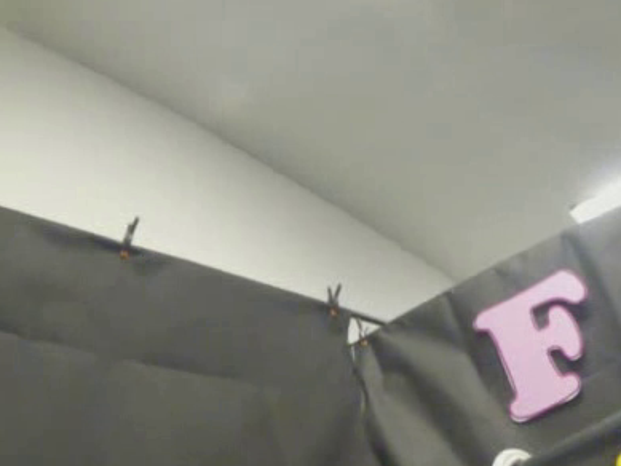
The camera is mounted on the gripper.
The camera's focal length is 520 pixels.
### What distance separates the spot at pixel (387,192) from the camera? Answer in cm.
Approximately 265.2 centimetres.

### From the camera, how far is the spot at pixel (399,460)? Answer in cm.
Approximately 103.8 centimetres.

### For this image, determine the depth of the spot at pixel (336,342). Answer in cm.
Approximately 134.6 centimetres.

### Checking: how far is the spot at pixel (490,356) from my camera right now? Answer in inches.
Approximately 42.4 inches.

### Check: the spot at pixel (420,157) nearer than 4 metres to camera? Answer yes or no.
Yes.

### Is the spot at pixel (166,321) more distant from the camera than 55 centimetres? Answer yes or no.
Yes.

